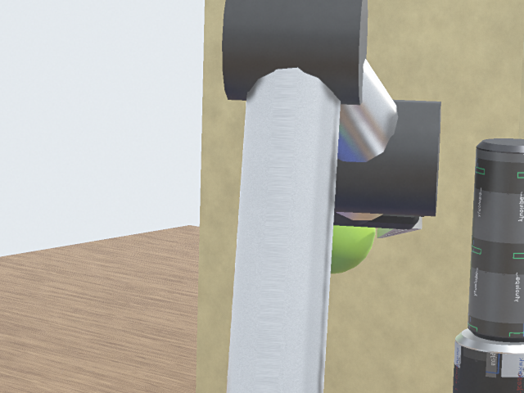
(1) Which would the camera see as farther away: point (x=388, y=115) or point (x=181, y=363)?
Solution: Point (x=181, y=363)
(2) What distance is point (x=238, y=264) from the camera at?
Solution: 39.2 inches
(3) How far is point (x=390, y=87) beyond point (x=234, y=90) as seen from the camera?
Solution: 95.1 inches
